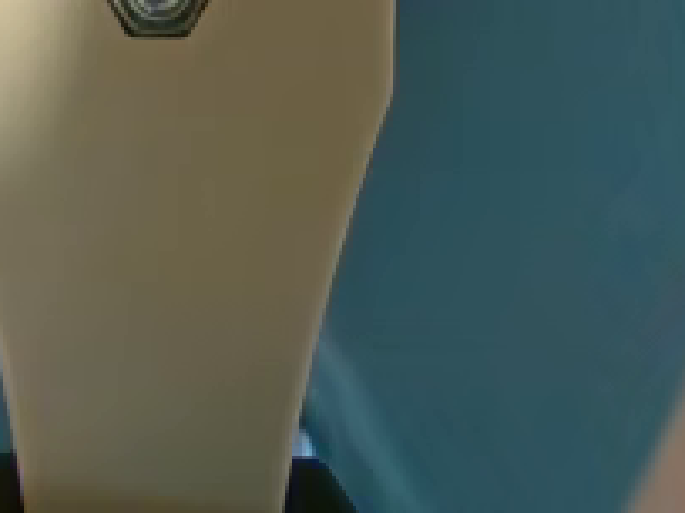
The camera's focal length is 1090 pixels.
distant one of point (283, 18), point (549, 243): point (549, 243)
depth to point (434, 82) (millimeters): 312
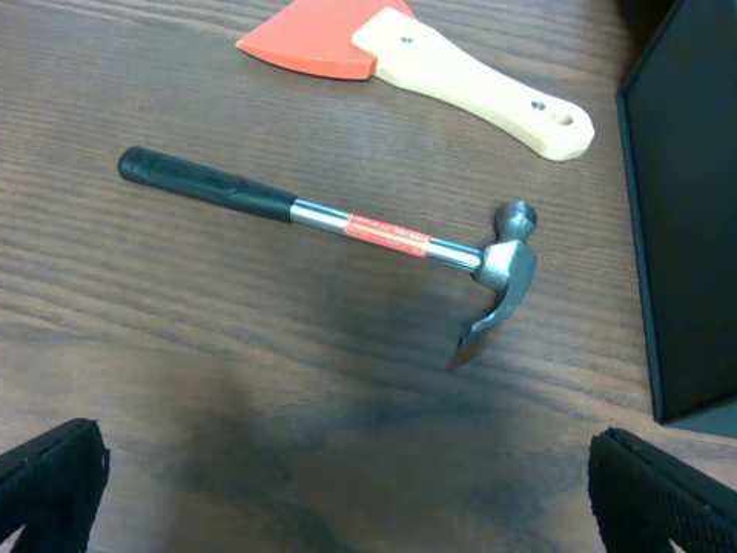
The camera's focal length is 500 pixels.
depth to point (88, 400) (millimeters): 175
